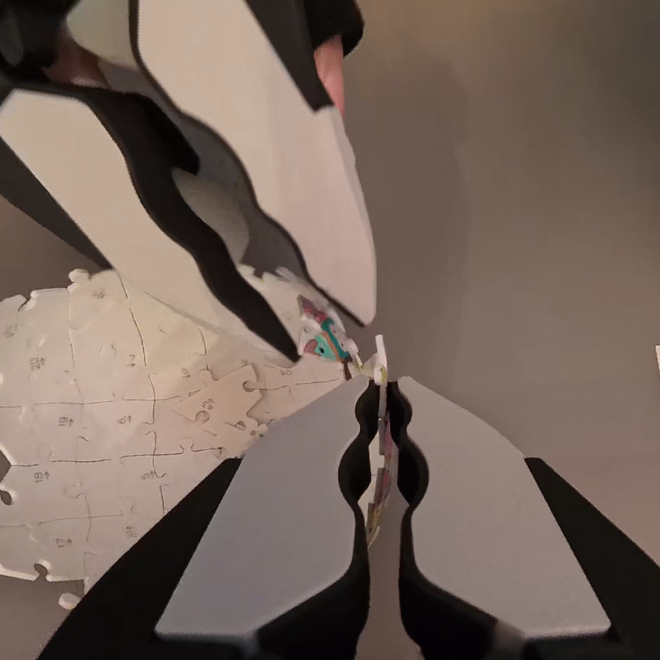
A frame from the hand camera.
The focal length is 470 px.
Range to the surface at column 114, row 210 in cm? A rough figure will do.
14 cm
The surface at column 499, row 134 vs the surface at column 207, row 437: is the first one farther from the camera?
yes
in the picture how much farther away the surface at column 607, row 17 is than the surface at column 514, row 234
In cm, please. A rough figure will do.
4 cm
